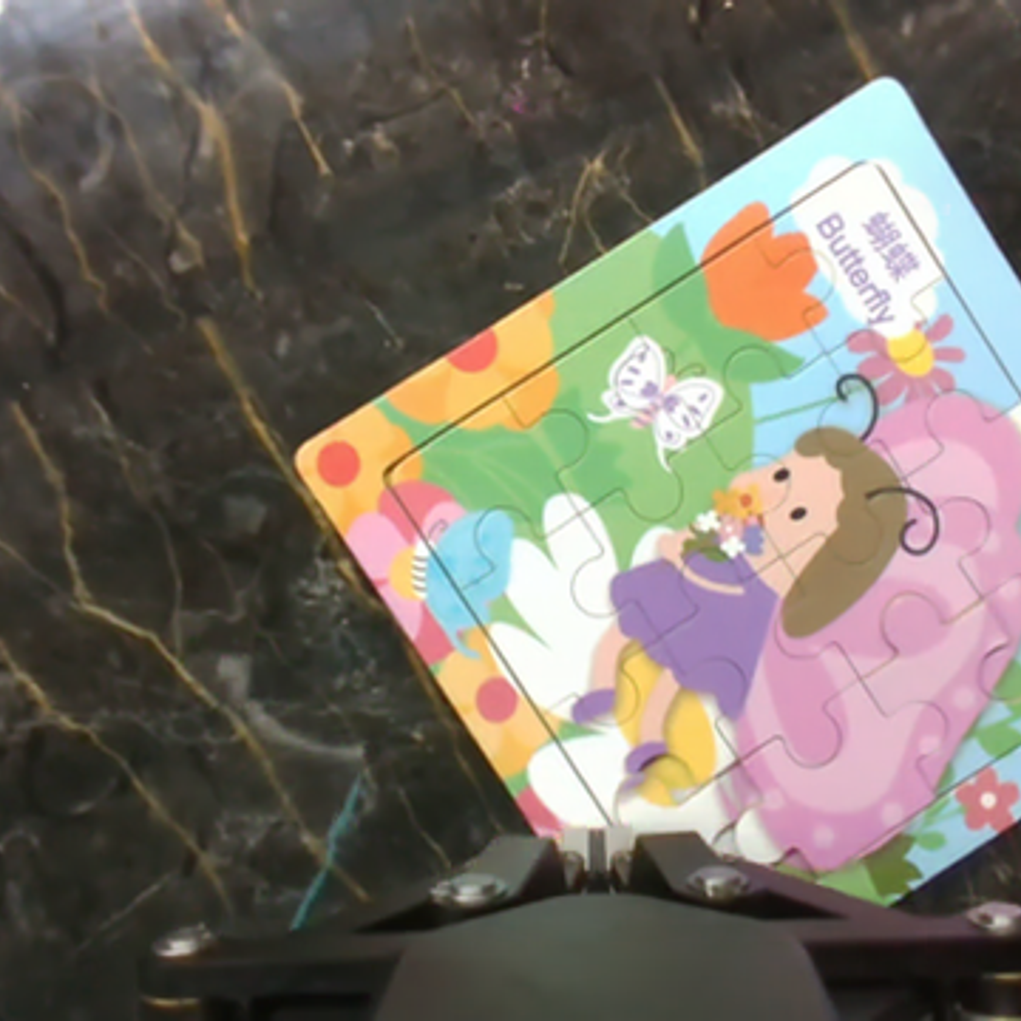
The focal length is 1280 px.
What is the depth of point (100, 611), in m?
0.261
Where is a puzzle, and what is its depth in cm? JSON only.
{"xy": [770, 557], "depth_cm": 26.8}
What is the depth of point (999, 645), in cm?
27.3
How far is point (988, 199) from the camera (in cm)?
27.2
